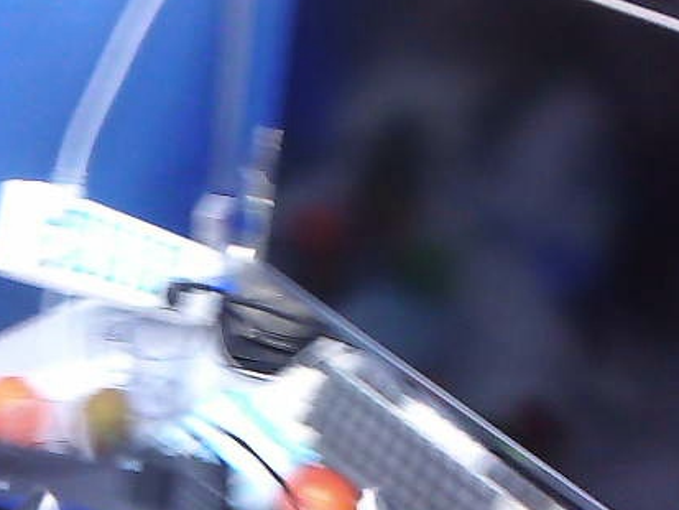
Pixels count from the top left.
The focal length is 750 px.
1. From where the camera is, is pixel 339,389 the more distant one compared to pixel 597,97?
yes
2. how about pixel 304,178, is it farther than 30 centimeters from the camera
yes
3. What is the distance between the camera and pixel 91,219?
78.9 centimeters
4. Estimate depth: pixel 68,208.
75.5 centimeters
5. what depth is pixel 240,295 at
86.3 centimeters
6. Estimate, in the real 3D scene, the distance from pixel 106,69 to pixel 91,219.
16.1 centimeters
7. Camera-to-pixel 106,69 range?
76.0 centimeters
